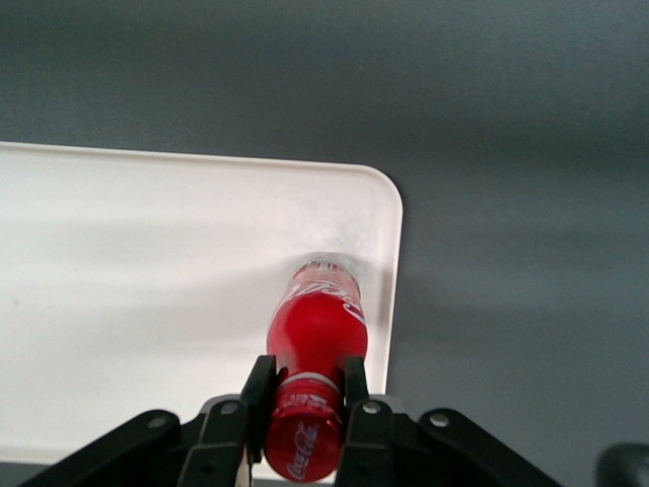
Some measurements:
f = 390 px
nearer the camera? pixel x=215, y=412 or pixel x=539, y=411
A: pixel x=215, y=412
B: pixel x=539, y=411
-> A
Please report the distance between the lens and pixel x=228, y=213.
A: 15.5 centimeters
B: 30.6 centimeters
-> B
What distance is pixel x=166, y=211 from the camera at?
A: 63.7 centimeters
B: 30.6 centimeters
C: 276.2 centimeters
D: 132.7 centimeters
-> B
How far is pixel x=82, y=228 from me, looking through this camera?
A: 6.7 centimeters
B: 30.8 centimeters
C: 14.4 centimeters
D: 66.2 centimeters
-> B
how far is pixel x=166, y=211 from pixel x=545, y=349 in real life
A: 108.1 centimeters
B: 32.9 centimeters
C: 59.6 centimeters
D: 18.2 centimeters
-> B
